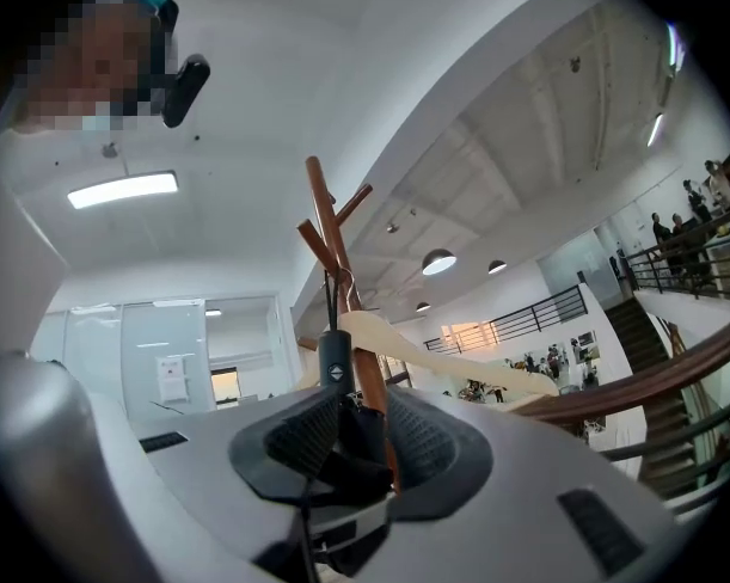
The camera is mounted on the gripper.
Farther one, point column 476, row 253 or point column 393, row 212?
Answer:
point column 476, row 253
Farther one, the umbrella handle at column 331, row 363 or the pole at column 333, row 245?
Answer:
the pole
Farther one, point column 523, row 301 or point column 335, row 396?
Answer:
point column 523, row 301
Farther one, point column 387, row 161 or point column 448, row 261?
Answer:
point column 448, row 261
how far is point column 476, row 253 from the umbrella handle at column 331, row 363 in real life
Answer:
about 5.92 metres
